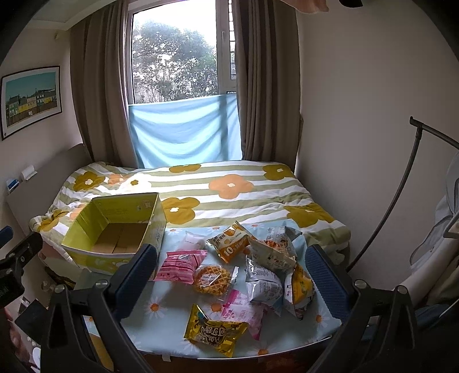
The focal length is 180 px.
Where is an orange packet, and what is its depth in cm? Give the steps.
Pixel: (232, 243)
Opposite edges: (217, 252), (245, 228)
Apparent size = √((245 − 217)² + (252 − 228)²) = 37 px
Actual size ≈ 10.5 cm
Distance = focal length × actual size / apparent size = 180 × 10.5 / 37 = 51.1 cm
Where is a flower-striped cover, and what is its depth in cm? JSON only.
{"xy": [229, 186], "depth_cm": 115.5}
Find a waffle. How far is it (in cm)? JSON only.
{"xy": [211, 279], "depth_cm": 38.4}
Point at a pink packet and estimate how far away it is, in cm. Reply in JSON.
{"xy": [180, 265], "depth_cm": 37.0}
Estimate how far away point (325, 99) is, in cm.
89.7
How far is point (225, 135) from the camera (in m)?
1.617
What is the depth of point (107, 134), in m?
1.377
